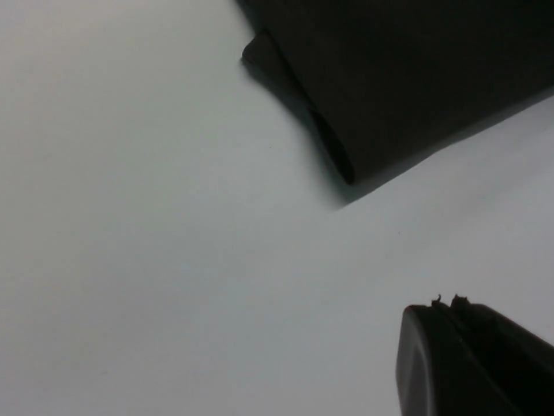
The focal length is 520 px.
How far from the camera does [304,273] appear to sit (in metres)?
0.296

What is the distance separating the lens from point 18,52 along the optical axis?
32.2 cm

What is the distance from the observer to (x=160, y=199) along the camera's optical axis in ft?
0.990

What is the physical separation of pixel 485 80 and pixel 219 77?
0.158 m

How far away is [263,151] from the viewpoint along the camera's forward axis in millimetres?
317

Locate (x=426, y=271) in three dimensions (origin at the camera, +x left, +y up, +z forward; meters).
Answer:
(-0.085, -0.036, 0.302)

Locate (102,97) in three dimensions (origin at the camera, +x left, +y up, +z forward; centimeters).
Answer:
(10.8, 6.8, 31.8)

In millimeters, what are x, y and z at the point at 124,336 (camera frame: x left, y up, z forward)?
(82, -69, 276)

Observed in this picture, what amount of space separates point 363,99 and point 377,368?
5.95 inches

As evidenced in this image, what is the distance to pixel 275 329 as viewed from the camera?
0.285m

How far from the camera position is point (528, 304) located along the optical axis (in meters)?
0.302

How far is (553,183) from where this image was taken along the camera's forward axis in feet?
1.075

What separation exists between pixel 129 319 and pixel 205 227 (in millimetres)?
66

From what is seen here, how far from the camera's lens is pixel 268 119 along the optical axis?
32.3 cm

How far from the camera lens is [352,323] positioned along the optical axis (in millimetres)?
289

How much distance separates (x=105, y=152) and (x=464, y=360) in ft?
0.852

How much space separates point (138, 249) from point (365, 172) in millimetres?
134

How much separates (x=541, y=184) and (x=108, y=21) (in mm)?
289
